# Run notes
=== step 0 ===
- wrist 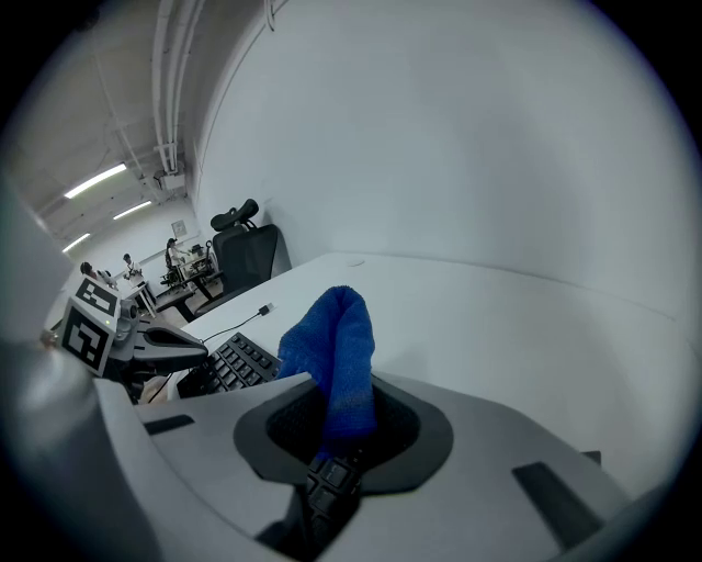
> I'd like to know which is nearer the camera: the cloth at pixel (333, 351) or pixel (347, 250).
It's the cloth at pixel (333, 351).
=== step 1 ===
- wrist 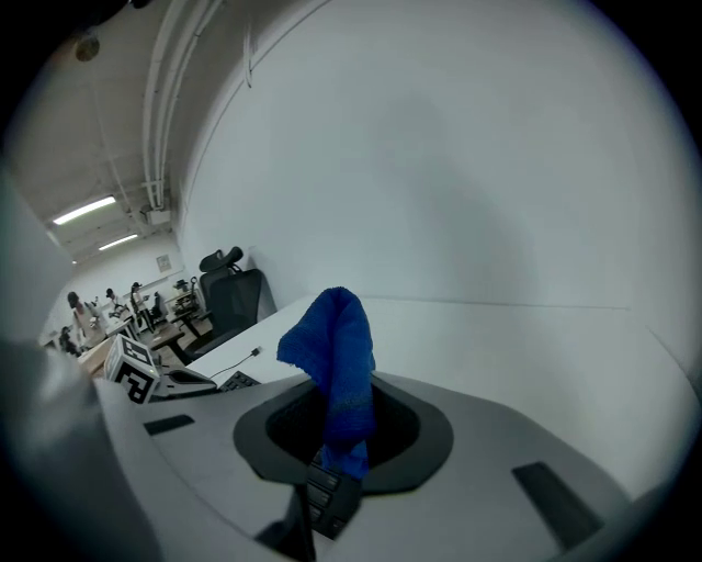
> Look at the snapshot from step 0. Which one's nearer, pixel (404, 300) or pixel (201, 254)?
Pixel (404, 300) is the nearer one.
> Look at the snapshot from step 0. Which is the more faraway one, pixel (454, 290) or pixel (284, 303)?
The farther one is pixel (284, 303).
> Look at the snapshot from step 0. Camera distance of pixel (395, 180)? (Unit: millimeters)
Close to 390mm.
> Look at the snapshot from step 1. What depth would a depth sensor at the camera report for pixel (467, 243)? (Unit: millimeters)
Around 357mm.
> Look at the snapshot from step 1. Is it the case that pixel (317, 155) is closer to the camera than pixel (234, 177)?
yes
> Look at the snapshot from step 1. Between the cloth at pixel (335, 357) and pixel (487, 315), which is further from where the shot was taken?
pixel (487, 315)
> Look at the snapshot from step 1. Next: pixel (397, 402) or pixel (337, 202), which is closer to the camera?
Pixel (397, 402), by the look of it.
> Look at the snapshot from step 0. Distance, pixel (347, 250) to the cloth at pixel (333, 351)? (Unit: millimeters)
553mm or so.
